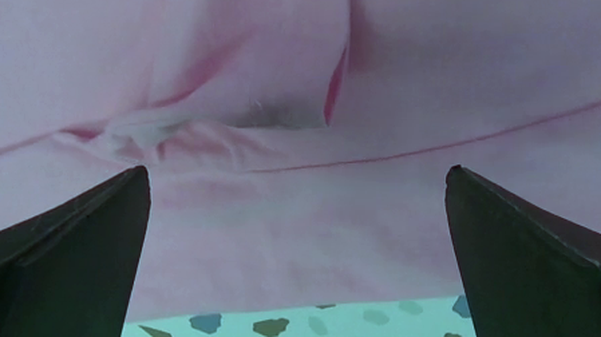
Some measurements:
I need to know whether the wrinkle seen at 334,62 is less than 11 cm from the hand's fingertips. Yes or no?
Yes

